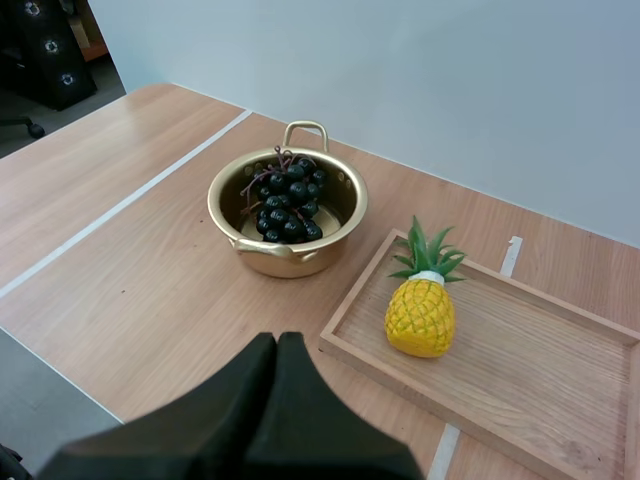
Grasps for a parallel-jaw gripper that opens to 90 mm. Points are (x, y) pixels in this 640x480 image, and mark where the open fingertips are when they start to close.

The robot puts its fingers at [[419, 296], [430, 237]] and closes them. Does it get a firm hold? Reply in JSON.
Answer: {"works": false, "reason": "finger_hits_object"}

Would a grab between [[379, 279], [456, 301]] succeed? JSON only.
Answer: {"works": true}

